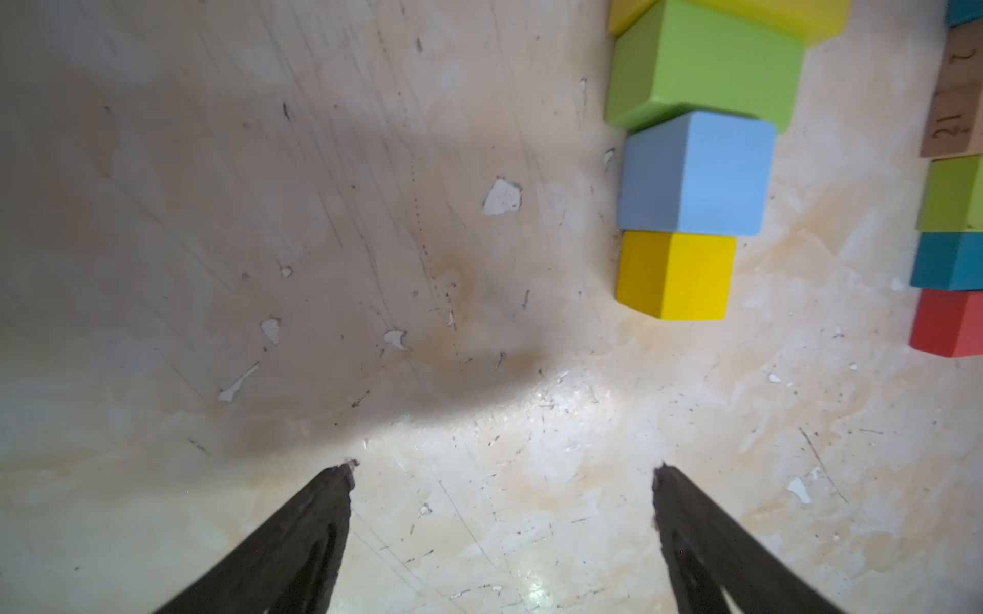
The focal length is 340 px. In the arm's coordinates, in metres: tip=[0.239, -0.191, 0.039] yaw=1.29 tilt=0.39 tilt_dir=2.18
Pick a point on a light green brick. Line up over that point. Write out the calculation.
Light green brick: pixel (694, 58)
Spot straight below the gripper: (474, 429)
Offset right in the image ~ 0.056 m
Offset up in the image ~ 0.109 m
Image right, in the arm's axes = (cos(yaw), sin(yaw)) = (cos(1.29), sin(1.29)) = (0.277, 0.961)
Image up, in the arm's axes = (-sin(yaw), cos(yaw)) = (-0.961, 0.277)
Move = offset right * image right + offset up * image up = 0.056 * (0.277, 0.961) + 0.109 * (-0.961, 0.277) = (-0.089, 0.084) m
New position = tip + move = (0.239, -0.191) + (-0.089, 0.084) = (0.150, -0.107) m
Length of the move = sqrt((-0.089)**2 + 0.084**2) = 0.122 m
Lined up to begin with (within 0.02 m)? 0.122 >= 0.02, so no
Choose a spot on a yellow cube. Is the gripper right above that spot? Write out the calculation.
Yellow cube: pixel (674, 278)
Spot straight below the gripper: (474, 429)
Offset right in the image ~ 0.058 m
Offset up in the image ~ 0.053 m
Image right, in the arm's axes = (cos(yaw), sin(yaw)) = (cos(1.29), sin(1.29)) = (0.277, 0.961)
Image up, in the arm's axes = (-sin(yaw), cos(yaw)) = (-0.961, 0.277)
Move = offset right * image right + offset up * image up = 0.058 * (0.277, 0.961) + 0.053 * (-0.961, 0.277) = (-0.035, 0.070) m
New position = tip + move = (0.239, -0.191) + (-0.035, 0.070) = (0.204, -0.121) m
Length of the move = sqrt((-0.035)**2 + 0.070**2) = 0.078 m
Lined up (within 0.02 m)? 0.078 >= 0.02, so no
